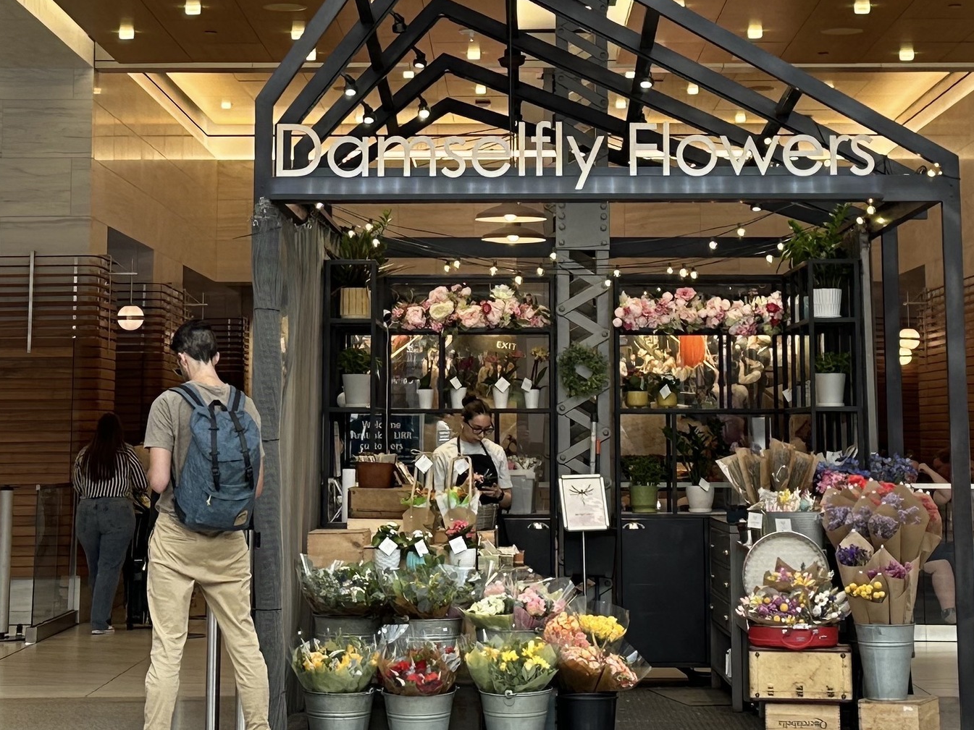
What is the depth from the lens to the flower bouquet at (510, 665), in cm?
854.7
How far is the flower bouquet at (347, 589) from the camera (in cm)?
896.1
